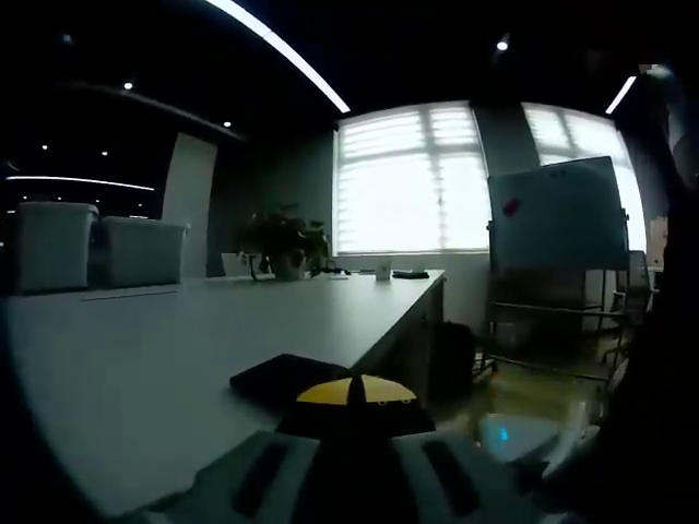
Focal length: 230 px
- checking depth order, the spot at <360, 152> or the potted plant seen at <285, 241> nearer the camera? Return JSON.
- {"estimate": "potted plant seen at <285, 241>"}
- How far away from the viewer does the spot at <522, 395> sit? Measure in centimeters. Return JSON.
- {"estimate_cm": 85.0}
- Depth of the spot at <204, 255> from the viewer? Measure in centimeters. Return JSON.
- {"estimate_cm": 259.6}
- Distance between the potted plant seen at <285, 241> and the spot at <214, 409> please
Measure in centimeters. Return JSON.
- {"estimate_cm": 82.3}
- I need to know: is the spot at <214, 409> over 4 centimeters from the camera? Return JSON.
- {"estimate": true}
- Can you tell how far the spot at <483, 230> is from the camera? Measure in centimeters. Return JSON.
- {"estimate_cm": 169.0}
